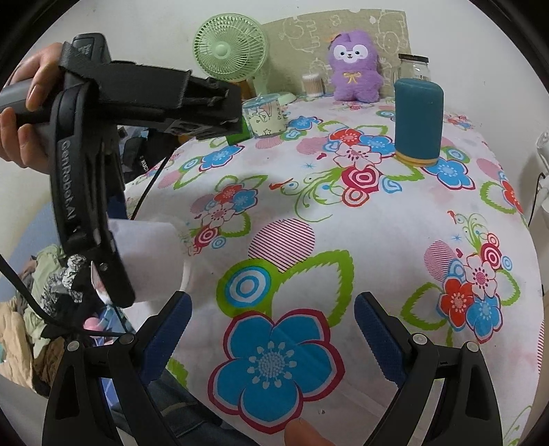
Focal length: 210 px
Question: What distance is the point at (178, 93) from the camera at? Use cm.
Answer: roughly 8.8 cm

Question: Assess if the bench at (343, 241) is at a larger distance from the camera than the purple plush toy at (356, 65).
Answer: nope

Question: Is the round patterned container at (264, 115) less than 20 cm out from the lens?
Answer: nope

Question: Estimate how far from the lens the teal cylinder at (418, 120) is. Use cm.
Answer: roughly 18.3 cm

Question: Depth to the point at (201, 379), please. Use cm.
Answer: roughly 11.4 cm

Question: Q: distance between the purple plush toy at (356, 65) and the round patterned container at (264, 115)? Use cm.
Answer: roughly 30.3 cm

